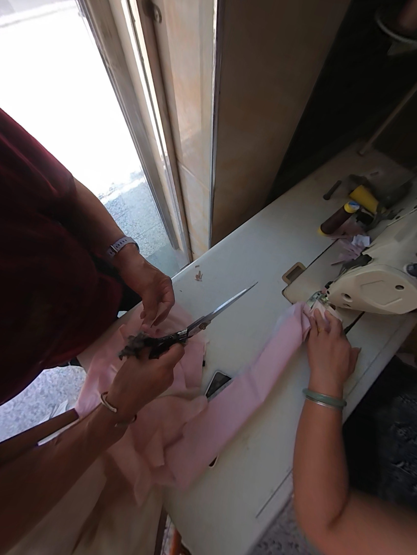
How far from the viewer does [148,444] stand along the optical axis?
1.097 feet

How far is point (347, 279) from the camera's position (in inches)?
12.74

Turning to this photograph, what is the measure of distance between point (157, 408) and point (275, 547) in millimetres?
1099

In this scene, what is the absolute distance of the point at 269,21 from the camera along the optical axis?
278mm

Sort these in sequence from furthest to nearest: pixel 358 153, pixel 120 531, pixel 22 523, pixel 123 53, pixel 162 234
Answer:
pixel 162 234, pixel 358 153, pixel 123 53, pixel 120 531, pixel 22 523

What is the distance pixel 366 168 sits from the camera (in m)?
0.602

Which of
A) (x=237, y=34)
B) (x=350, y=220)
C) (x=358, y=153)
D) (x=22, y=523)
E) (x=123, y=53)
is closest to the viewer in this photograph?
(x=22, y=523)

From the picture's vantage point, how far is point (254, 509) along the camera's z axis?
0.330 m

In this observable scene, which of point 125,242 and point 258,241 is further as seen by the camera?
point 258,241

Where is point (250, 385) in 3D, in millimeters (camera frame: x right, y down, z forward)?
(90, 230, 374)

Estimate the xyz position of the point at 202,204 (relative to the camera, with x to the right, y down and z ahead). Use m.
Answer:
(-0.020, -0.251, 0.602)

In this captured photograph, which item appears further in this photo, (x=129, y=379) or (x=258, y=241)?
(x=258, y=241)

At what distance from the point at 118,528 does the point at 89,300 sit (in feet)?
1.115

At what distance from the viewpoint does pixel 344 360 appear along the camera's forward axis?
36.1cm

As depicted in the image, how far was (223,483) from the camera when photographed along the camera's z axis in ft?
1.109

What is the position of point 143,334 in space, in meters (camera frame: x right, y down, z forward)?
(-0.097, 0.086, 0.262)

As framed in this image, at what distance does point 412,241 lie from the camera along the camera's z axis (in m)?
0.286

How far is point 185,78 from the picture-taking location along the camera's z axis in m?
0.341

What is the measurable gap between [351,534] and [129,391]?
391mm

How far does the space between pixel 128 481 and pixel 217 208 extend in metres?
0.679

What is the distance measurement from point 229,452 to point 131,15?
2.761 ft

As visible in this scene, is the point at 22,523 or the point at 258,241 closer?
the point at 22,523

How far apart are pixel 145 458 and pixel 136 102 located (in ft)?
2.859
